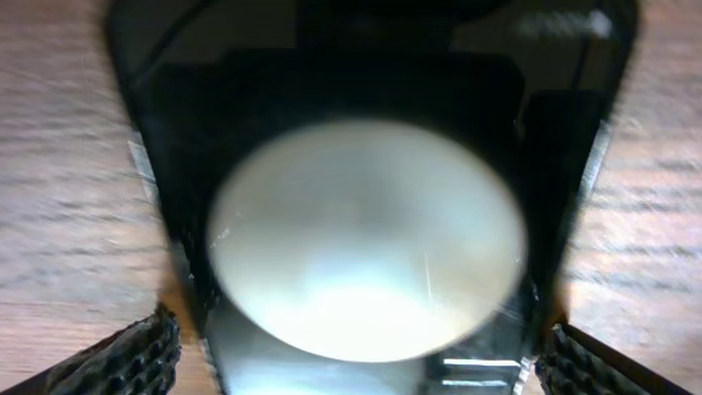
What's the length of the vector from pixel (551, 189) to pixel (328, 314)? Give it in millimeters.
50
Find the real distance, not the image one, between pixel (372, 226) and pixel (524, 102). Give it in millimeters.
33
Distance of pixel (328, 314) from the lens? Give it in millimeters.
86
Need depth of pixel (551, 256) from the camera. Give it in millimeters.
81
